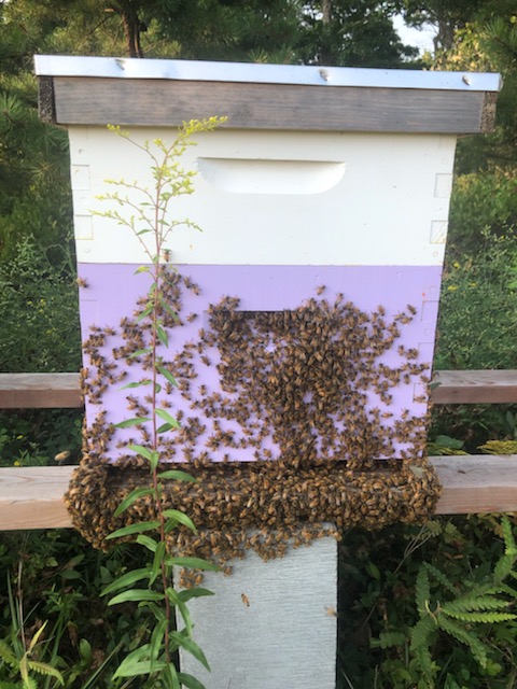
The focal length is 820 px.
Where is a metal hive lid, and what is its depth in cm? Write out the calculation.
Position in the image: (261, 74)
Endpoints: (35, 61), (500, 84)
Span in the image = √((500 - 35)² + (84 - 61)²) = 466 px
Physical span ≈ 47.3 cm
Depth = focal length · physical span / span in the image = 820 · 47.3 / 466 = 83.2 cm
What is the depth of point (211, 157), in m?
0.855
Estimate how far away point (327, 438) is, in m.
0.949
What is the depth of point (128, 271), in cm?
87.4
